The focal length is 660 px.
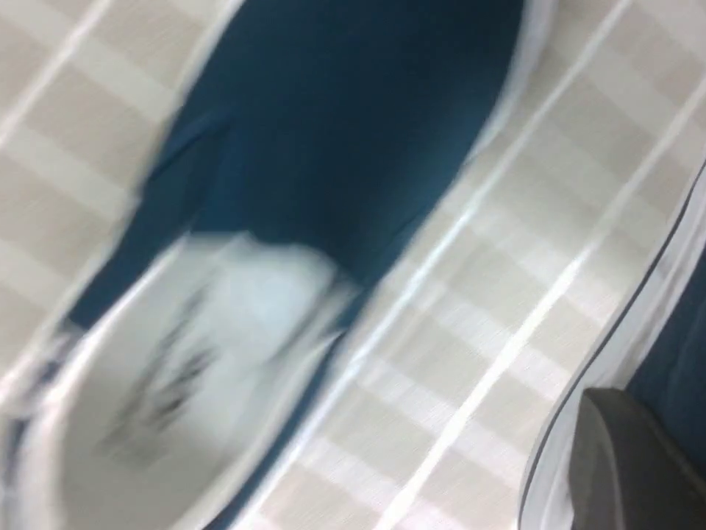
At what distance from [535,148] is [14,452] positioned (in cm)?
21.7

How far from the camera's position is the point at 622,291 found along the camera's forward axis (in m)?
0.261

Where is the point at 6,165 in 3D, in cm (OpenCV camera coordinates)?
(-11.4, -3.3, 22.6)

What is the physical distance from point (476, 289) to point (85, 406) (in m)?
0.148

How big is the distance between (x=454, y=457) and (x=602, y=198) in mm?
116

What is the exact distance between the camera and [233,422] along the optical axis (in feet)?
0.799

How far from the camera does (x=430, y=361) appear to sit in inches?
9.95

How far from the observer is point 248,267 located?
0.781 feet

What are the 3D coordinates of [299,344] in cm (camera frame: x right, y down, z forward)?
(-2.0, 2.9, 24.4)

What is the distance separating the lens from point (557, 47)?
0.815 feet

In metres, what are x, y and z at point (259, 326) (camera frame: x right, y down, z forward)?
(-0.034, 0.022, 0.241)

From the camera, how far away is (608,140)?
0.836ft

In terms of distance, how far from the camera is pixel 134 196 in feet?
0.761

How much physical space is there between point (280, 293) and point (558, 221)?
11.0 cm

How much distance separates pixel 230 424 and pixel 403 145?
0.392ft

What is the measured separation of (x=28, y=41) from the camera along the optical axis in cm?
22.3

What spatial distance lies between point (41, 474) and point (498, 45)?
0.225 meters

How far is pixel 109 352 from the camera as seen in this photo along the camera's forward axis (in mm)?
236
